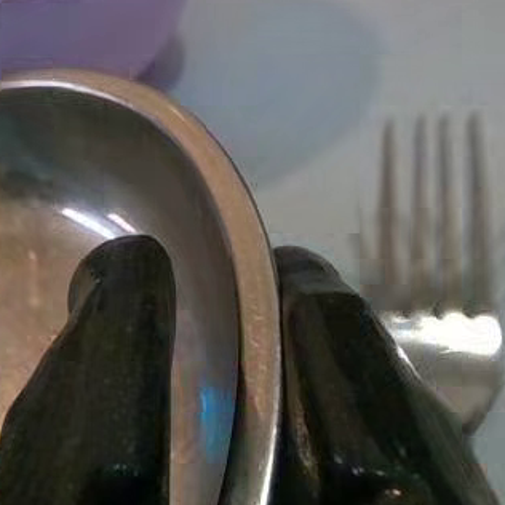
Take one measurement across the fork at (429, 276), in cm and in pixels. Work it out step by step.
Actual size ≈ 2.7 cm
Endpoints: (363, 283), (490, 270)
Size in the image = √((490 - 363)² + (283 - 270)²) = 128 px
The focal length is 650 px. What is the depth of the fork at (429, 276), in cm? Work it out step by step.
Depth = focal length · actual size / size in the image = 650 · 2.7 / 128 = 13.7 cm
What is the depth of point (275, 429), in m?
0.067
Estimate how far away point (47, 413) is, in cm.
6.4
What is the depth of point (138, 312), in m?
0.077
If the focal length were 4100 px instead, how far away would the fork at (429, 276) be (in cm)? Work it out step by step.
Depth = focal length · actual size / size in the image = 4100 · 2.7 / 128 = 86.5 cm
